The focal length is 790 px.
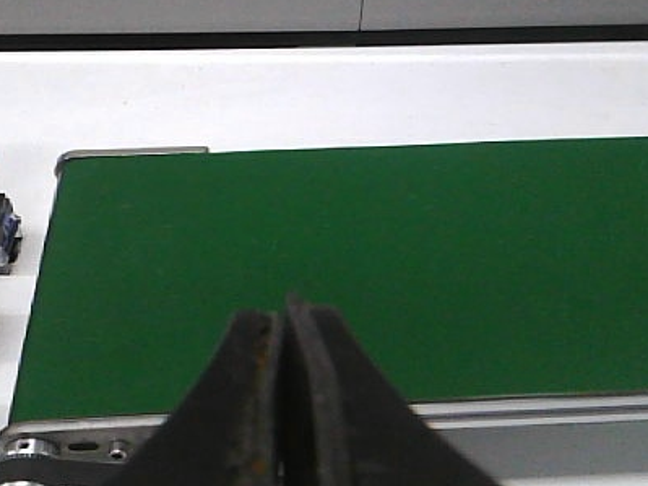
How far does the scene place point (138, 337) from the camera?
0.340 metres

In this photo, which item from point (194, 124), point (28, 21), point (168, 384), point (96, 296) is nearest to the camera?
point (168, 384)

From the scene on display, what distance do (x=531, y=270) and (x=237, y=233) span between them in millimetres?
137

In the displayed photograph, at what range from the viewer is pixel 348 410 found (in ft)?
0.287

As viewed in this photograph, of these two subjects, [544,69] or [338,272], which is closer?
[338,272]

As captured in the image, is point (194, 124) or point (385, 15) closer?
point (194, 124)

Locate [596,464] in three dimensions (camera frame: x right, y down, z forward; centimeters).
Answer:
(12.2, 9.9, 37.8)

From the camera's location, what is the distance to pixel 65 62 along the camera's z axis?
56.9cm

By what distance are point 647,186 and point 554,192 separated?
0.047 metres

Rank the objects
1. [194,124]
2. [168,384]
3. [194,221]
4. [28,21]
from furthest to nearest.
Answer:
[28,21], [194,124], [194,221], [168,384]

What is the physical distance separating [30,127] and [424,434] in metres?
0.495

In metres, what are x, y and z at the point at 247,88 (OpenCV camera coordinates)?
(-0.054, -0.109, 0.557)

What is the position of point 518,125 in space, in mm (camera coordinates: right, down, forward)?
(131, -79, 540)

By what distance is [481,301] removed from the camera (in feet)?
1.183

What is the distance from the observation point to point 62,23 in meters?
0.570

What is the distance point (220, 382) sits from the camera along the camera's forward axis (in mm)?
94

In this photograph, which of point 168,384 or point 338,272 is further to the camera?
point 338,272

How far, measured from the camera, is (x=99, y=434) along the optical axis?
0.315 m

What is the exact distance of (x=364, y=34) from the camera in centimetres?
59.6

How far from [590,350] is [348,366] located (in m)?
0.271

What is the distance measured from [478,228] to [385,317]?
7.1 centimetres

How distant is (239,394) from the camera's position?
9.1cm

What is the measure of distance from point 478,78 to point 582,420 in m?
0.298
